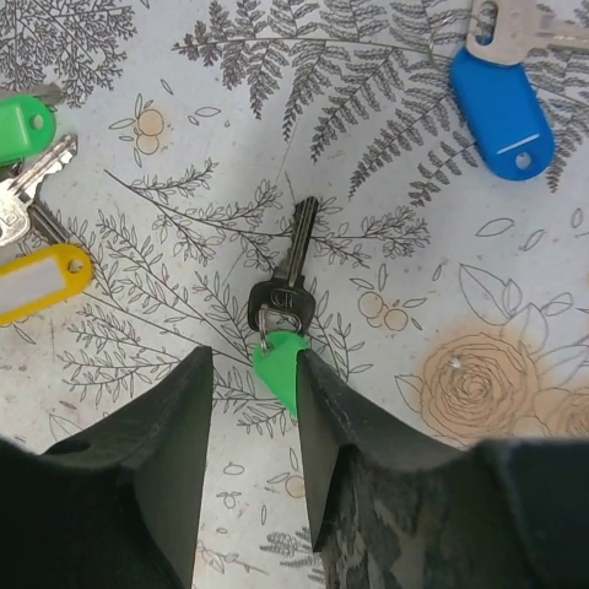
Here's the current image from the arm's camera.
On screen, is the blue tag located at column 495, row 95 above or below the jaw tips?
The blue tag located at column 495, row 95 appears above the jaw tips in the shot.
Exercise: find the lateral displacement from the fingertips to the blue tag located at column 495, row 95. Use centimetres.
It's 7.8 centimetres right.
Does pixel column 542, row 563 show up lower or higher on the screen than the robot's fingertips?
In the image, pixel column 542, row 563 appears lower than the robot's fingertips.
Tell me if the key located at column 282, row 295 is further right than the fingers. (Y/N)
Y
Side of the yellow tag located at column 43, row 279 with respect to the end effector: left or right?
Left for the yellow tag located at column 43, row 279.
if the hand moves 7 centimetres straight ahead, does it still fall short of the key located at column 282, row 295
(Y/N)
N
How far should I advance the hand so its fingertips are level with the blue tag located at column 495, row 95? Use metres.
0.069 metres more.
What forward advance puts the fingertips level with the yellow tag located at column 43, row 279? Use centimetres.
I'd say 4.0 centimetres.
